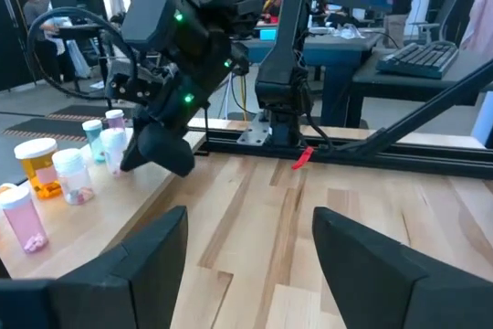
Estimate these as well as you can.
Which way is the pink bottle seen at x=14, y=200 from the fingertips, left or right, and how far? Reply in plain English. Close to 20.0 cm left.
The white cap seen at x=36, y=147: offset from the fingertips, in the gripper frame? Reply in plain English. It's 23.9 cm left, 4.3 cm down and 24.4 cm forward in the gripper's frame.
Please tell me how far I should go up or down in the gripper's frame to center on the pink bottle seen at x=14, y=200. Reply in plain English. It's 6.3 cm down.
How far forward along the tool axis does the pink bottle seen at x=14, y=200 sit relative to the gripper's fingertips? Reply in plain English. 14.1 cm more.
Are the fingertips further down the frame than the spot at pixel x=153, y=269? No.
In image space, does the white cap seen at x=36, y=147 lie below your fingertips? No.
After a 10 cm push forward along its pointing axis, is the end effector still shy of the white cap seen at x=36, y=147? yes
